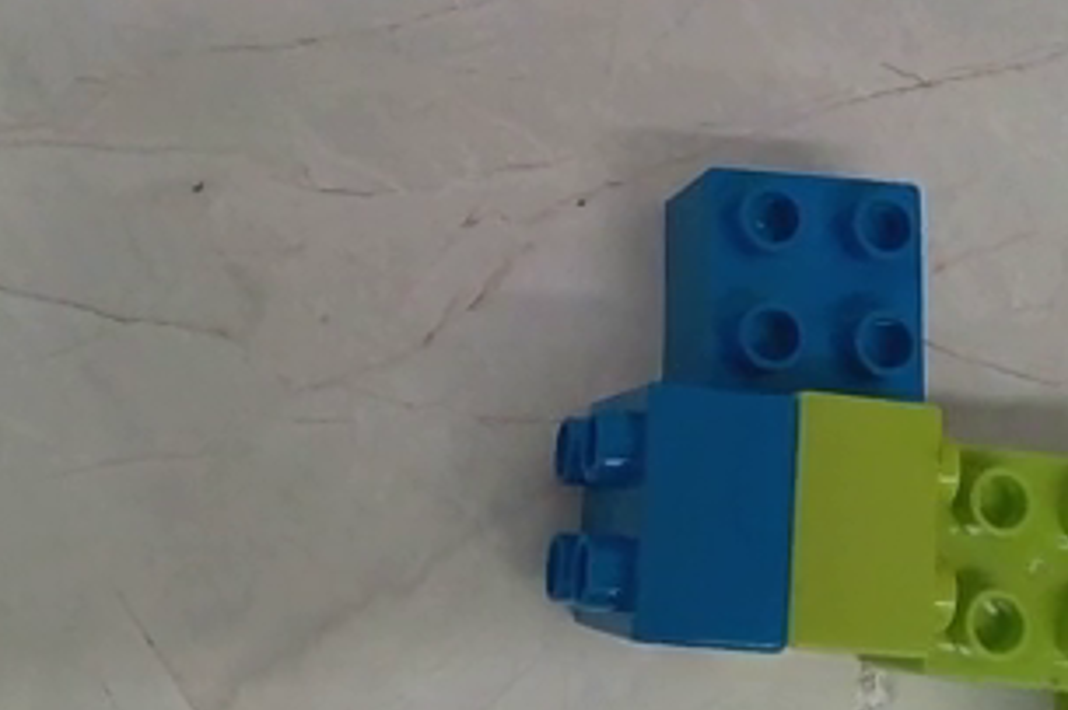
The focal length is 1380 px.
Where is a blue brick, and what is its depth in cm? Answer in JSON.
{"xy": [800, 285], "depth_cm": 18.7}
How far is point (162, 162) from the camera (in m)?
0.196
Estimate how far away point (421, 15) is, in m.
0.206
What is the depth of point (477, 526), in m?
0.195
